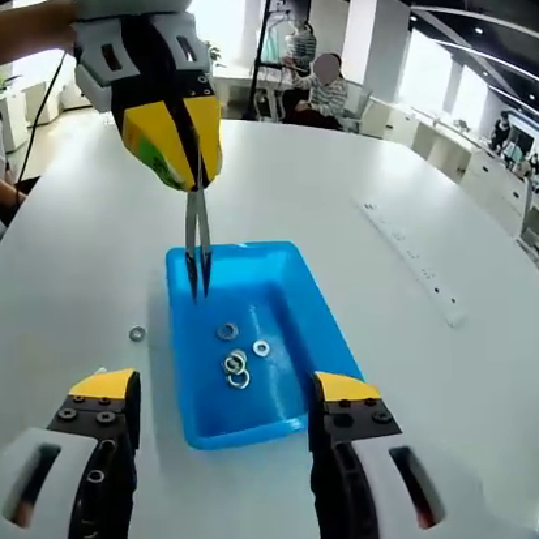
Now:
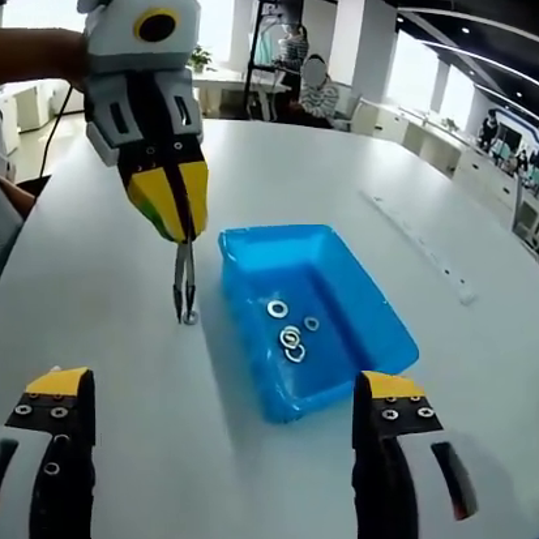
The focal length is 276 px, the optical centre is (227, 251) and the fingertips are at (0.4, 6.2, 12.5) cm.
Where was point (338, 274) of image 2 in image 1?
[297, 295]
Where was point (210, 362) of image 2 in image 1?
[151, 384]
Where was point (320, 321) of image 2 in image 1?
[271, 346]
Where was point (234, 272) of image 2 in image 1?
[177, 292]
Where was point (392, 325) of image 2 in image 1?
[341, 353]
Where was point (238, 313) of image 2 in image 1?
[177, 336]
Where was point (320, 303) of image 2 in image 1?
[276, 325]
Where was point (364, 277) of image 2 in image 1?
[320, 300]
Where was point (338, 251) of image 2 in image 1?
[299, 270]
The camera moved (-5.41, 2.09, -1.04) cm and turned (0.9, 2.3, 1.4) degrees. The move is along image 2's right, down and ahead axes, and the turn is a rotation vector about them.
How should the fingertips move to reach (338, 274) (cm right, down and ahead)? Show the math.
Same point in image 1: (297, 295)
Lens distortion: too large to triangulate
Depth by eye ≈ 25.8 cm
Right of the camera ≈ 11.0 cm
Down from the camera ≈ 2.3 cm
From the fingertips = (right, down, depth) - fingertips = (11.0, 2.3, 25.8) - (0.4, 6.2, 12.5) = (10.6, -3.9, 13.3) cm
Between the fingers? no
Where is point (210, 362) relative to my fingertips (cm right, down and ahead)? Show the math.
Same point in image 1: (151, 384)
Lens distortion: too large to triangulate
Depth by eye ≈ 20.5 cm
Right of the camera ≈ -1.3 cm
Down from the camera ≈ 8.8 cm
From the fingertips = (right, down, depth) - fingertips = (-1.3, 8.8, 20.5) - (0.4, 6.2, 12.5) = (-1.7, 2.6, 8.0) cm
Between the fingers? no
